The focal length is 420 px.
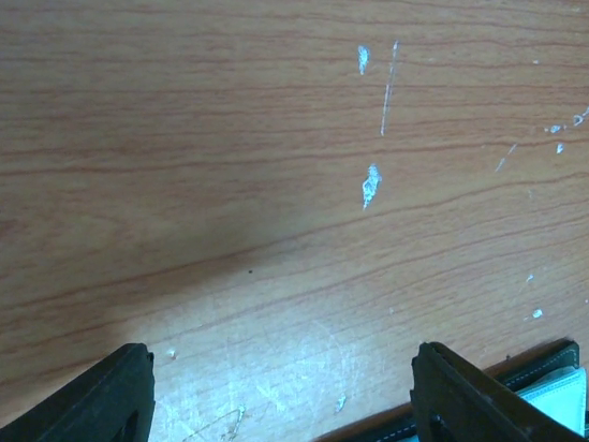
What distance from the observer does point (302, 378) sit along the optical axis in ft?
0.425

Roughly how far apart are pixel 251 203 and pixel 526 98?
0.400 feet

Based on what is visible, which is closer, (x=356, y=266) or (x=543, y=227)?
(x=356, y=266)

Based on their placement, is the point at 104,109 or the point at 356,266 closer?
the point at 104,109

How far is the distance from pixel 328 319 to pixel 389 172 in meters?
0.051

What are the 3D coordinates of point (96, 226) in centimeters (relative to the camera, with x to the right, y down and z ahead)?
(-4.7, 0.1, 9.6)

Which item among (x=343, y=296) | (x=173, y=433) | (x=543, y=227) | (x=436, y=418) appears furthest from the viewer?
(x=543, y=227)

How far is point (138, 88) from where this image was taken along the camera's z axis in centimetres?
9.7

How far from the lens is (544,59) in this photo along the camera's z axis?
16.8 cm

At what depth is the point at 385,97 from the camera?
133mm

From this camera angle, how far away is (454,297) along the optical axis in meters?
0.159

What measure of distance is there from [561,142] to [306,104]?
0.410ft

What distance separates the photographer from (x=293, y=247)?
0.123 meters

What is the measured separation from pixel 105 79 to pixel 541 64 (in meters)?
0.162

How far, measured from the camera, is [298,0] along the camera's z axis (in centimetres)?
11.4

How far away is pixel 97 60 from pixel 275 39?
0.152 ft

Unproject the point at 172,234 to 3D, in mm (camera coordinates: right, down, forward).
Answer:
(-31, 3, 105)

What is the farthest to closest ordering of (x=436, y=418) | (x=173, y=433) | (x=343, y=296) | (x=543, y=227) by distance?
(x=543, y=227), (x=343, y=296), (x=173, y=433), (x=436, y=418)

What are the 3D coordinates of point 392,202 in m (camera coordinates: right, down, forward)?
(0.032, -0.006, 0.139)

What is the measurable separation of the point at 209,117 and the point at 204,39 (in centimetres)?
1.9

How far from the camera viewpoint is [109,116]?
0.311 feet

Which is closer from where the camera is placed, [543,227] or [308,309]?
[308,309]

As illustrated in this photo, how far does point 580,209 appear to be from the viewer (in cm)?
19.3
